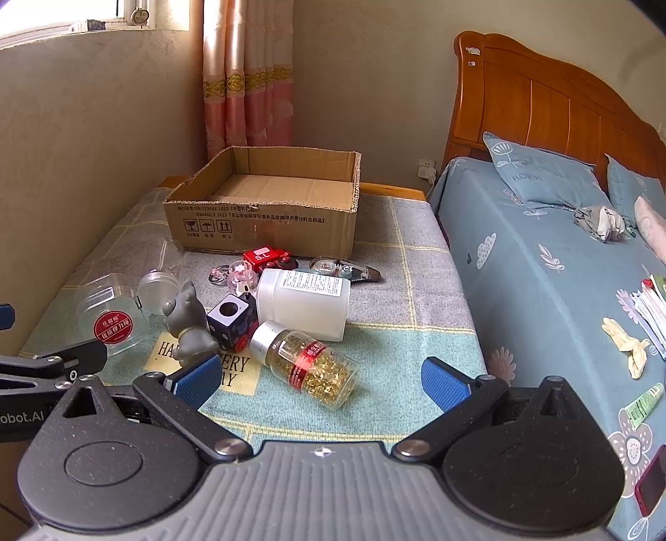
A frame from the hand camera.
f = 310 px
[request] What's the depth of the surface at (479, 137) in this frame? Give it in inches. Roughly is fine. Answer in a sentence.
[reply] In camera coordinates, the surface at (479, 137) has a depth of 44 in.
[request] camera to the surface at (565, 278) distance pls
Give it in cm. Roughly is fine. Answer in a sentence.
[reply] The surface at (565, 278) appears at a camera distance of 59 cm.
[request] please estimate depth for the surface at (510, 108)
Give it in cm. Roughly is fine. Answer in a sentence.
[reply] The depth of the surface at (510, 108) is 102 cm.
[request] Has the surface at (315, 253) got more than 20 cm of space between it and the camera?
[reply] Yes
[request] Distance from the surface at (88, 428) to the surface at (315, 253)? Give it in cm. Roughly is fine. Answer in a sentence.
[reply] A string stretched from the surface at (315, 253) to the surface at (88, 428) would measure 35 cm.
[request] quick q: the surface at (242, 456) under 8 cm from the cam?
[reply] Yes
